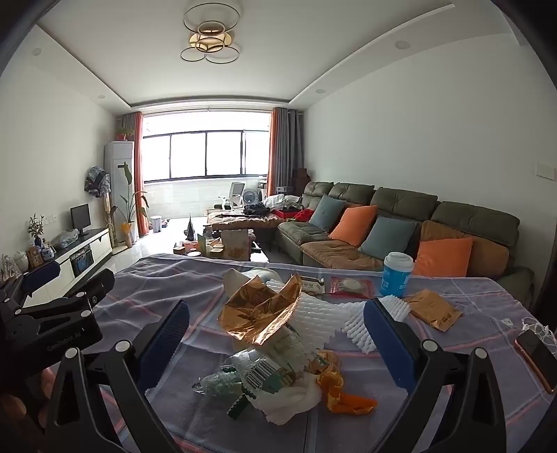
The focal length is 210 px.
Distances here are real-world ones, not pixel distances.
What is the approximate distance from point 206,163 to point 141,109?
76.12 inches

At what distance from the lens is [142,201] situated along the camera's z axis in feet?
9.849

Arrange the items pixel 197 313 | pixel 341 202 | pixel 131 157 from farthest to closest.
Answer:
pixel 131 157 > pixel 341 202 > pixel 197 313

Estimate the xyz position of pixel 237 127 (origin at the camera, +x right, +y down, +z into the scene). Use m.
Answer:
(-0.839, -2.459, 4.172)

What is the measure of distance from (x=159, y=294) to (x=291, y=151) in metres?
3.611

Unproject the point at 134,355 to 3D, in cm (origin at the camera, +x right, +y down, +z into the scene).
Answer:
(-5.3, 4.3, 5.8)

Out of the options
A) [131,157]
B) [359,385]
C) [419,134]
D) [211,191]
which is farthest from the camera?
[211,191]

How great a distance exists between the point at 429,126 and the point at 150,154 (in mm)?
4873

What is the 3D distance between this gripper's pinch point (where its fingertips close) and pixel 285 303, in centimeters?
5.0

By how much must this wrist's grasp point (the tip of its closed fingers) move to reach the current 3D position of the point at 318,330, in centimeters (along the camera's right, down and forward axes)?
(3.5, 4.1, 3.9)

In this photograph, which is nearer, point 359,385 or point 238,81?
point 359,385

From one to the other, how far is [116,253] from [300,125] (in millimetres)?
3625

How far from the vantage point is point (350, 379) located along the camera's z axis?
176mm

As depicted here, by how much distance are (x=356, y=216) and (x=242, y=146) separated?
138.51 inches

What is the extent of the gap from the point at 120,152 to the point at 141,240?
1447 millimetres

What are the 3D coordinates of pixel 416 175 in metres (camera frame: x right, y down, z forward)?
(1.176, -0.537, 1.445)

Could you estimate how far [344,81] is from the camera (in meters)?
2.076

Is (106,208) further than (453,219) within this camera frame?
Yes

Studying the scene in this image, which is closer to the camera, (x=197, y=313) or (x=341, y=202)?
(x=197, y=313)

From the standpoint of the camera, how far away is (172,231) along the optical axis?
3408mm

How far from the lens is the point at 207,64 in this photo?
5.675 ft

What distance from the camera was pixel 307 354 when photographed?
0.144m

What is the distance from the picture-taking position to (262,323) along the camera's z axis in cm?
17.1

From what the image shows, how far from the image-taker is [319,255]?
4.834 ft

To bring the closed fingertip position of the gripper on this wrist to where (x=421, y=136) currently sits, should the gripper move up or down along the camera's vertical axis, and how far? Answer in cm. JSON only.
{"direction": "up", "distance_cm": 89.3}

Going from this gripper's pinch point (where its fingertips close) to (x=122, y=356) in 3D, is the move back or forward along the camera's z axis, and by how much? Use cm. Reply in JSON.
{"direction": "back", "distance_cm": 7.7}

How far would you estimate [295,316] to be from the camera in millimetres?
179
